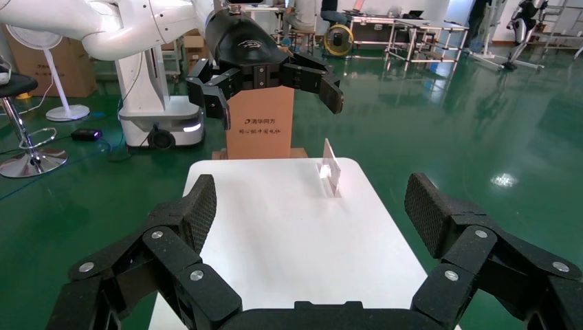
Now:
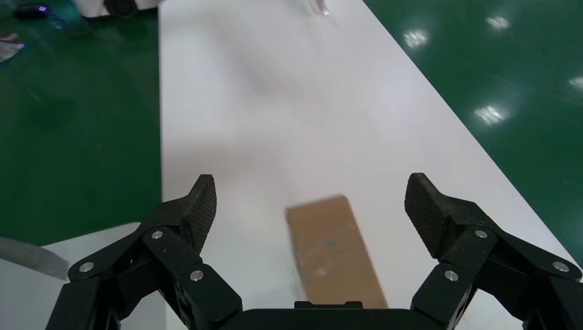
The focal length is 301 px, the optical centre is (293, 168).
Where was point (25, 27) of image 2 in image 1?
[76, 146]
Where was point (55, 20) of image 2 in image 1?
[102, 143]
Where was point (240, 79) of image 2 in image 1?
[248, 253]
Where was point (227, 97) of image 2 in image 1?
[231, 273]
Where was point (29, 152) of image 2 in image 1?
[23, 269]
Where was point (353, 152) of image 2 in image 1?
out of view
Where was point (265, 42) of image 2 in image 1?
[278, 215]
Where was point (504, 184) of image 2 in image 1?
out of view
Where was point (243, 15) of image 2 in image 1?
[263, 184]
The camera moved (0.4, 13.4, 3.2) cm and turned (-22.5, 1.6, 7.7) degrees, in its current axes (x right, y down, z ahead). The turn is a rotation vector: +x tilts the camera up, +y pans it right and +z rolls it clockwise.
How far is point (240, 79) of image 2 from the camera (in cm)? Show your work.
In image 1: (248, 253)
Lens distortion: small
Without the rotation = (248, 253) rotated by (22.5, -1.6, -7.7) degrees = (245, 139)
Shift in y = 139 − 79 = 60 px
Pixels from centre = 139 − 168 = -29 px
Depth = (focal length × move down − pixels from centre × move ahead) ÷ shift = (301 × 13.4 − (-29) × 3.2) ÷ 60 = (4033.4 − (-92.8)) ÷ 60 = 4126.2 ÷ 60 = 68.8 cm
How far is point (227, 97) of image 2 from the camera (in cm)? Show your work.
In image 1: (231, 273)
Lens distortion: small
Without the rotation = (231, 273) rotated by (22.5, -1.6, -7.7) degrees = (232, 159)
Shift in y = 159 − 97 = 62 px
Pixels from centre = 159 − 168 = -9 px
Depth = (focal length × move down − pixels from centre × move ahead) ÷ shift = (301 × 13.4 − (-9) × 3.2) ÷ 62 = (4033.4 − (-28.8)) ÷ 62 = 4062.2 ÷ 62 = 65.5 cm
